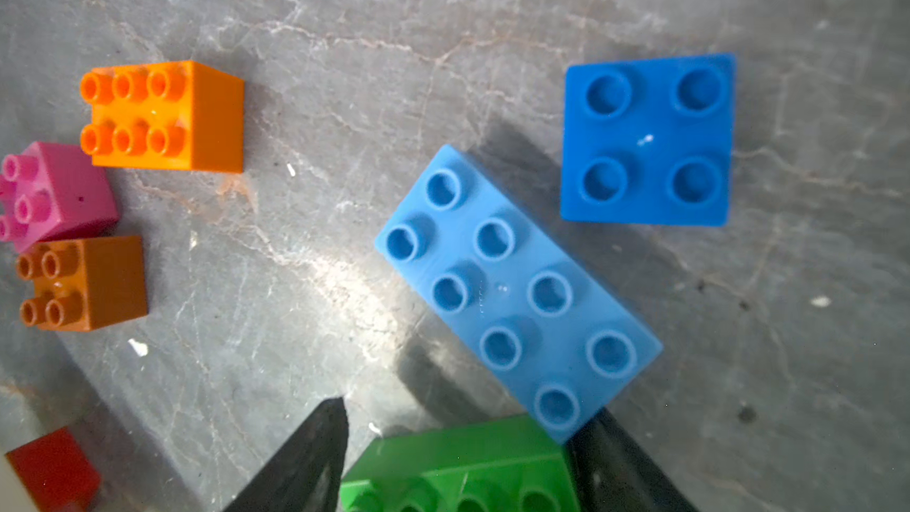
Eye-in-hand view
With left and right reversed by mistake, which of the pink brick at pixel <51, 192> or the dark blue square brick at pixel <648, 130> would be picked as 'the one on the right'?
=> The pink brick
Going straight to the dark blue square brick at pixel <648, 130> from the pink brick at pixel <51, 192>, does the wrist move toward the image's right or left side?
=> Right
Suppose someone stood far beyond both objects, looking straight back toward the camera. Which would be farther from them, the dark blue square brick at pixel <648, 130> or the pink brick at pixel <51, 192>?
=> The dark blue square brick
Would a line sliding down from the top of the photo reach the orange brick at pixel <167, 110> before the pink brick at pixel <51, 192>?
=> Yes
